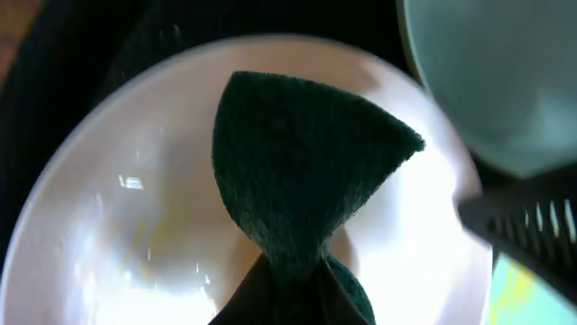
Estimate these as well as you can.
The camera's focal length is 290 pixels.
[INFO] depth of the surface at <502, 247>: 0.117 m
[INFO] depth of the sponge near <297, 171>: 0.080 m
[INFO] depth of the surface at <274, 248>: 0.076 m
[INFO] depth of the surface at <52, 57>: 0.105 m
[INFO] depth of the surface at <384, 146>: 0.079 m
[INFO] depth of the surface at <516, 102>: 0.156 m
